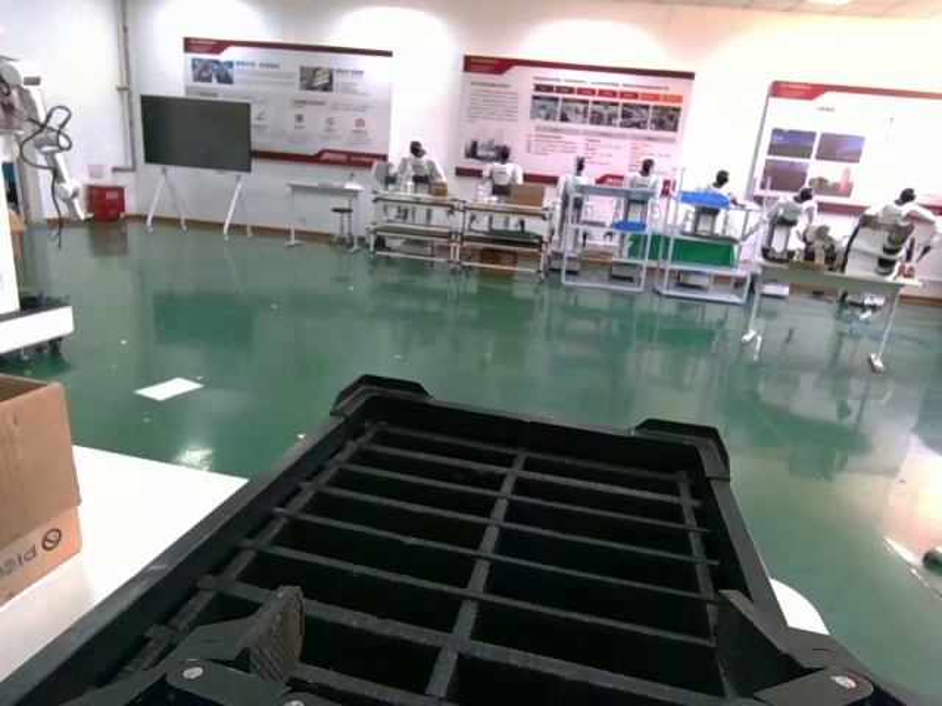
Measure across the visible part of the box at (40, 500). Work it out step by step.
Actual size ≈ 16.9 cm
Opposite edges: (40, 381), (40, 577)
Size in the image = 577 − 381 = 196 px
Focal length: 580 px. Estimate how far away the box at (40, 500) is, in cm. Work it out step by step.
Depth = focal length × actual size / size in the image = 580 × 16.9 / 196 = 50.0 cm
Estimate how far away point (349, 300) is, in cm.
457.9
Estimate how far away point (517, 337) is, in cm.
397.9
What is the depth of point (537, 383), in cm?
315.9
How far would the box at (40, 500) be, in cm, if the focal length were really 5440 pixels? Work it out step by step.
Depth = focal length × actual size / size in the image = 5440 × 16.9 / 196 = 469.1 cm
